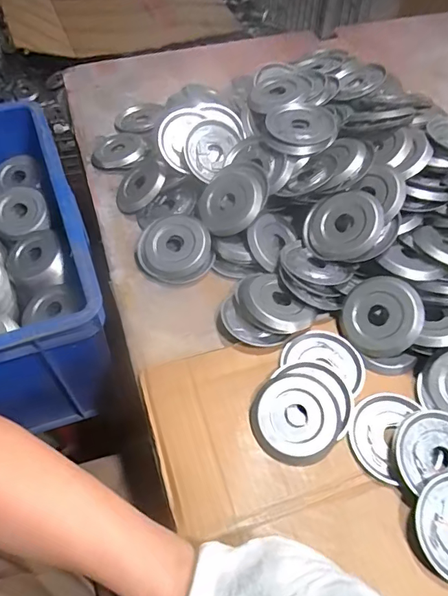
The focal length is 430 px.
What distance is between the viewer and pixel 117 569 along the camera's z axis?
29.4 cm

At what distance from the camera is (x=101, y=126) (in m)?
0.736

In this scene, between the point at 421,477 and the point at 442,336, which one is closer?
the point at 421,477

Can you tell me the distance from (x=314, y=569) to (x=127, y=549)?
12.8cm

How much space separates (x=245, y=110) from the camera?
62.6 centimetres

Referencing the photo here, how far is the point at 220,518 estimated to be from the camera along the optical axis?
1.257 feet

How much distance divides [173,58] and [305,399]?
79.5 centimetres

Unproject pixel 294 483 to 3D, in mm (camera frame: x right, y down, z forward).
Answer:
(66, 173, 402)

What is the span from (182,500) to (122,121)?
2.010ft

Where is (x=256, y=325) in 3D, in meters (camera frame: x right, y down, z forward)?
(0.036, 0.031, 0.482)

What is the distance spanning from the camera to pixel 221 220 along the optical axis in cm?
55.1

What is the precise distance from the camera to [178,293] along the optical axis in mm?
537

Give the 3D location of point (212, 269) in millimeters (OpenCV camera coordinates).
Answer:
(-14, -36, 546)

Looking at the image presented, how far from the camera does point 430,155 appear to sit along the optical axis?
0.516 meters

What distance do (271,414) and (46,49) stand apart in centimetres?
154.4

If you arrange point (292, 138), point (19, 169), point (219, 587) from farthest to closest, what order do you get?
point (19, 169) > point (292, 138) > point (219, 587)

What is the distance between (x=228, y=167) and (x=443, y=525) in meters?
0.454

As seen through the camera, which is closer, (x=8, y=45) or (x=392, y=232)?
(x=392, y=232)

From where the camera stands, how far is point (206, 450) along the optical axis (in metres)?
0.420

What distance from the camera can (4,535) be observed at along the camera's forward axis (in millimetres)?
284

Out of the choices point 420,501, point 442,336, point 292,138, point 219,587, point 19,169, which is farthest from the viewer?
point 19,169

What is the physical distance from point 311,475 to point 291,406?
0.212ft

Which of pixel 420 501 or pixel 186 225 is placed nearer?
pixel 420 501
